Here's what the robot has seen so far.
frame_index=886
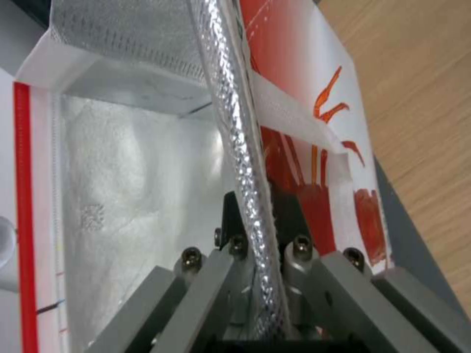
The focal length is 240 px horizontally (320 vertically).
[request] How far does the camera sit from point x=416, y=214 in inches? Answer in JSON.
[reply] {"answer_in": 12.2}
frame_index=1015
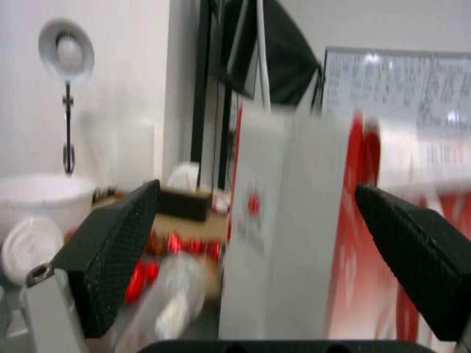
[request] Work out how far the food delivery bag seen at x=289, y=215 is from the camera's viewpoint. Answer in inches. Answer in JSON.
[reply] {"answer_in": 8.5}
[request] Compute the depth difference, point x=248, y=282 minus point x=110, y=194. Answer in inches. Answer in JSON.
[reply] {"answer_in": -23.1}
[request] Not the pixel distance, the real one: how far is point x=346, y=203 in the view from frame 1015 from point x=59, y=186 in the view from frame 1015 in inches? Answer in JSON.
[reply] {"answer_in": 29.7}
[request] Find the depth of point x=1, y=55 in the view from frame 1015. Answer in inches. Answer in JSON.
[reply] {"answer_in": 37.0}
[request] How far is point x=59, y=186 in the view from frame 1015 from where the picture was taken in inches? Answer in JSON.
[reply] {"answer_in": 26.0}
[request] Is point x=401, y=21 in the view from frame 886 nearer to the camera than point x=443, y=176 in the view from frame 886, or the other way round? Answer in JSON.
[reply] {"answer": "point x=443, y=176 in the view from frame 886"}
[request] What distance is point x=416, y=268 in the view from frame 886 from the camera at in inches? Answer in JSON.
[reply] {"answer_in": 11.4}
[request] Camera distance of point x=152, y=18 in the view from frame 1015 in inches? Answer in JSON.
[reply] {"answer_in": 30.7}
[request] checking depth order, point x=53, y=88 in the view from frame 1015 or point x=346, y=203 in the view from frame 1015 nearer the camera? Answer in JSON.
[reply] {"answer": "point x=346, y=203 in the view from frame 1015"}
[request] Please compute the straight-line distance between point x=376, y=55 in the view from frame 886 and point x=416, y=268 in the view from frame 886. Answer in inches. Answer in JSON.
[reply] {"answer_in": 11.4}
